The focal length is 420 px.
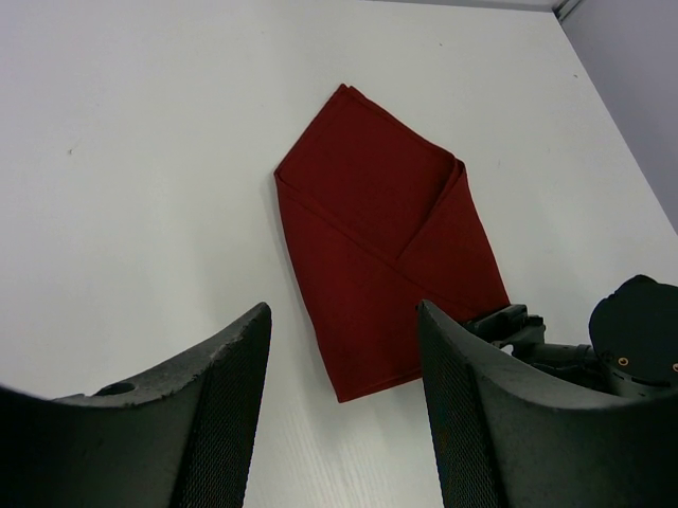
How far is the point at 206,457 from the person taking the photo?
8.3cm

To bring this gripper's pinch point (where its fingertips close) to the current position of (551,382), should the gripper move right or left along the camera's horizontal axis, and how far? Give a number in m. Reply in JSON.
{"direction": "right", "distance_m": 0.043}

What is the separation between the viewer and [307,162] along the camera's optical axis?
44.9 cm

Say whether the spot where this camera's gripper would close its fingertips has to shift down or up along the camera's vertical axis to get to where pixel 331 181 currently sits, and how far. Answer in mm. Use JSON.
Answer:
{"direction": "up", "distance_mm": 102}

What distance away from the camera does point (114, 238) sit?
364 millimetres

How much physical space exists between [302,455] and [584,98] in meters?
0.673

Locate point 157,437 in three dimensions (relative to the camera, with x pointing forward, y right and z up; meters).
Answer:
(0.063, -0.028, -0.027)

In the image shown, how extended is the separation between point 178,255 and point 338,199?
169 mm

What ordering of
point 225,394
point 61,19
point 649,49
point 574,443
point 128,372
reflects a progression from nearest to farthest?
point 574,443 → point 225,394 → point 128,372 → point 61,19 → point 649,49

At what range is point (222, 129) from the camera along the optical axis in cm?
43.4

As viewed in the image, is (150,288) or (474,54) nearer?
(150,288)

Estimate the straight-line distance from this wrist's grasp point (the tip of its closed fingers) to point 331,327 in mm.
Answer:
248

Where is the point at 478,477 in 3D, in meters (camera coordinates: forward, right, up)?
(0.079, 0.026, -0.042)

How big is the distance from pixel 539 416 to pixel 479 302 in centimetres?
41.8

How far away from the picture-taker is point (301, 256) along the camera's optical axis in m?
0.407

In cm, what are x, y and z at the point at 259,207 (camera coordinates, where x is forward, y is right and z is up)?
(41.7, -8.4, 5.1)

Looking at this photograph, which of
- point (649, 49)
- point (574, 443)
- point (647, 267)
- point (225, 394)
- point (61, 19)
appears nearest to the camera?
point (574, 443)

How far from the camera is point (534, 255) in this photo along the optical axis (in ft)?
1.678

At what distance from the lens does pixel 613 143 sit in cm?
64.8

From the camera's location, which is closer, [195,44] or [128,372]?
[128,372]

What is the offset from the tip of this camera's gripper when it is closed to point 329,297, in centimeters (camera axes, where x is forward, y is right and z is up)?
(25.2, -1.1, -1.9)

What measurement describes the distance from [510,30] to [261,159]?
49.7cm

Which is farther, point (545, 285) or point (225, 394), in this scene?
point (545, 285)

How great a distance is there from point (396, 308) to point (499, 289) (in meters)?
0.130

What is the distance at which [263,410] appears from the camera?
354mm

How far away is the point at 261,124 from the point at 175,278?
19.2 centimetres

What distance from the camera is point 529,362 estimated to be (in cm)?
29.4
